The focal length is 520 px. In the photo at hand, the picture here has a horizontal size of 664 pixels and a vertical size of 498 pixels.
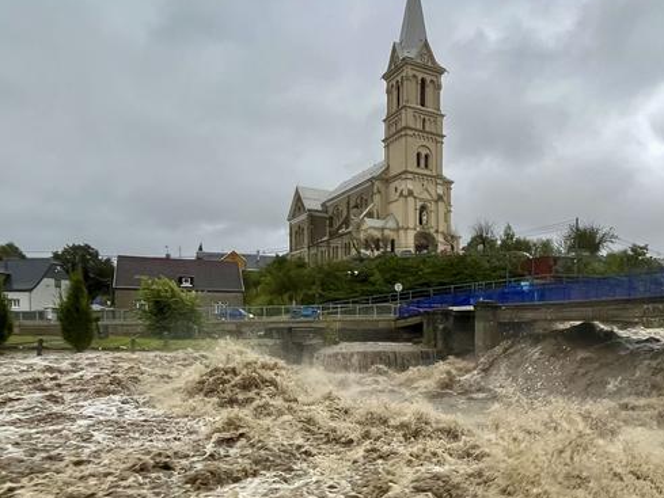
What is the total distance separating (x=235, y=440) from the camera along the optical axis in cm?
1050

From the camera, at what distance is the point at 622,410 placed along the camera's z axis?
16.3 meters

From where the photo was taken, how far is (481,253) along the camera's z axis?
2798 inches

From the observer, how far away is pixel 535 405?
19.2 metres

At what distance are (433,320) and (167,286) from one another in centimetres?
1961

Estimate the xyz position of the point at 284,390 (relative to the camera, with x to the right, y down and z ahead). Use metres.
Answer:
(-1.26, 4.15, 15.42)

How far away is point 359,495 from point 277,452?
2.77 m

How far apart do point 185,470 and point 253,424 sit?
3129mm

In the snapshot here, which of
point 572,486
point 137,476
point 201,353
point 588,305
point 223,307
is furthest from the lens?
point 223,307

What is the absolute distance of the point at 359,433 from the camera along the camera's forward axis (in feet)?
34.5

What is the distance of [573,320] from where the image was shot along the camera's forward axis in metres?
25.2

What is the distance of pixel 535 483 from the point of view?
20.7 ft

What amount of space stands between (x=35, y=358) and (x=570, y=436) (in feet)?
93.7

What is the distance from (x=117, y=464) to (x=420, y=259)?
56929 mm

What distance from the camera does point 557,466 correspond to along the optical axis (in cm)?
679

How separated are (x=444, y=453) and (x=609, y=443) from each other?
3648 mm

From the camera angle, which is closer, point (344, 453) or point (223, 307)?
point (344, 453)

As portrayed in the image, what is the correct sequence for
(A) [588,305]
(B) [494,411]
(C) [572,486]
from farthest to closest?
(A) [588,305] > (B) [494,411] > (C) [572,486]

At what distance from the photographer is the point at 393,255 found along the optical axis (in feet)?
224

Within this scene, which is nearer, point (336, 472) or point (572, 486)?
point (572, 486)

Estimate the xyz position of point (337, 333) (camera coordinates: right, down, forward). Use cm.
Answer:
(68, 659, 4035)

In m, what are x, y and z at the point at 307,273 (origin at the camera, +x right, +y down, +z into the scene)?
(-2.59, 3.38, 68.38)

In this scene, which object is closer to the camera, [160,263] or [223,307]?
[223,307]
